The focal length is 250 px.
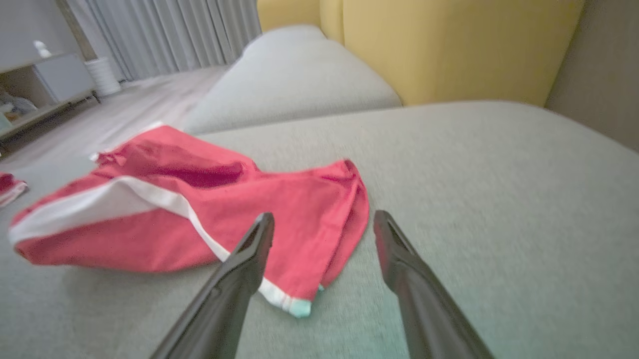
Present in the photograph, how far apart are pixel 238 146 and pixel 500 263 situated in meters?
0.314

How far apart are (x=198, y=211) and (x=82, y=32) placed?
3.669m

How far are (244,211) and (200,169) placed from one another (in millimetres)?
68

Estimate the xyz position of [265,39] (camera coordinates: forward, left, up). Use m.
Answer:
(1.802, 0.402, 1.192)

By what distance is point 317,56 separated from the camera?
2.998ft

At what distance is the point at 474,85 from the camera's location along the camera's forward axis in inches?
20.12

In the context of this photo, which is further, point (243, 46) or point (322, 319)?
point (243, 46)

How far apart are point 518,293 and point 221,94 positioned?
740 mm

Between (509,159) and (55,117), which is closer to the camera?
(509,159)

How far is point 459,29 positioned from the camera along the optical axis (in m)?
0.453

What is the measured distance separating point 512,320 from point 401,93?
0.612m

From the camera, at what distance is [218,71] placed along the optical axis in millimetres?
2917

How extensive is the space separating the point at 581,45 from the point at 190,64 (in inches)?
153.04

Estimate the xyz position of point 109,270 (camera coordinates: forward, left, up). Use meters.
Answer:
(0.196, 0.172, -0.057)

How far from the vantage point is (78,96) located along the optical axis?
7.126 ft

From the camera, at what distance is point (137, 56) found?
10.216 ft

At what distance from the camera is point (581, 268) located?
0.157 metres

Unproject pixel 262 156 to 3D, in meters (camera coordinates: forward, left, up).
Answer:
(0.306, 0.071, 0.055)

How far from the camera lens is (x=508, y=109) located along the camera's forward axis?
1.249 feet

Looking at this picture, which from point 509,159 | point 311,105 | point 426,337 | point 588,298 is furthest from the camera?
point 311,105

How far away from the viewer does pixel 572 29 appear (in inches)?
17.82

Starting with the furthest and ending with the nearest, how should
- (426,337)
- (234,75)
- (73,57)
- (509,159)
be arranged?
(73,57) > (234,75) > (509,159) > (426,337)

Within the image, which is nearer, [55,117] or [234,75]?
[234,75]
